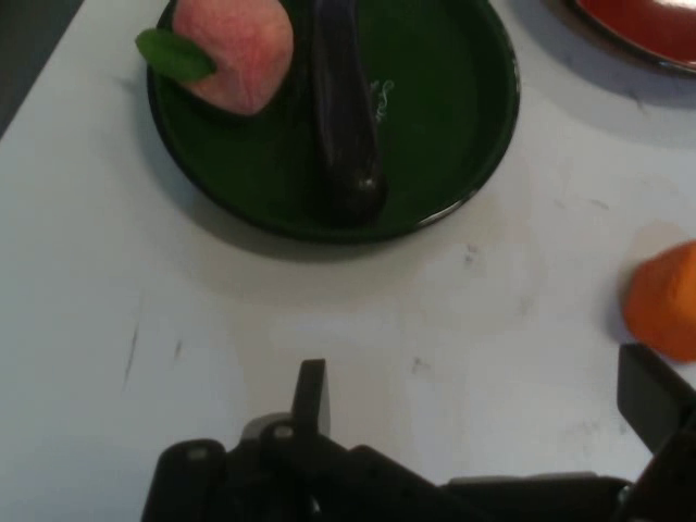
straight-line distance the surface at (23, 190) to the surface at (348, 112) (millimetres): 194
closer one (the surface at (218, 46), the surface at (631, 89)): surface at (218, 46)
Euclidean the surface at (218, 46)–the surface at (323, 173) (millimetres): 90
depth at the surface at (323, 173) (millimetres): 374
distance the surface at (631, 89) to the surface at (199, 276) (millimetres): 312
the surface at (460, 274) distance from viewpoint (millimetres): 393
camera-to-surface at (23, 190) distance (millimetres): 386
